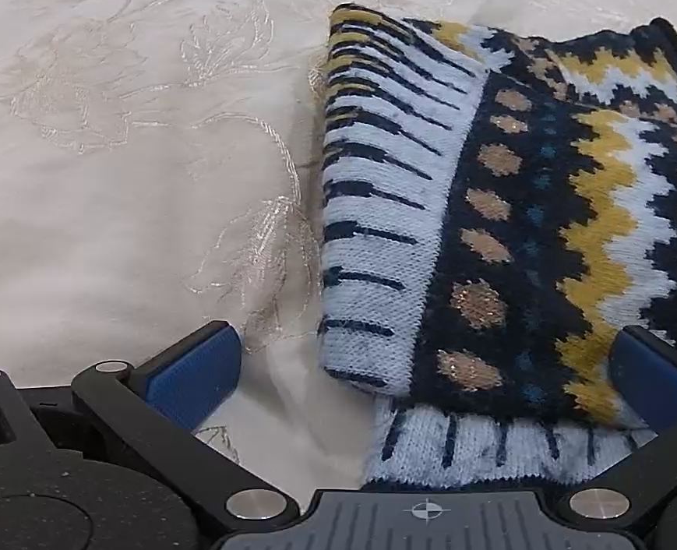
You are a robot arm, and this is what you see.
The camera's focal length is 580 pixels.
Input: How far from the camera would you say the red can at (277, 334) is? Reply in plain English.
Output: I don't see any red can in this image.
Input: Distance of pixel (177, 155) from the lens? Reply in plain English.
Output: Looks like 6 inches.
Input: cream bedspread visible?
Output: Yes
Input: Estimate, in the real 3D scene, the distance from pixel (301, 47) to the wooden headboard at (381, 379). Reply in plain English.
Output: I can't tell, because I don't see any wooden headboard.
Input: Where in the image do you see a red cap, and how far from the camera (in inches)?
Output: No red cap in view, so I can't say.
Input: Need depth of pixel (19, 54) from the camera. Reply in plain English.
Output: It's about 7 inches away.
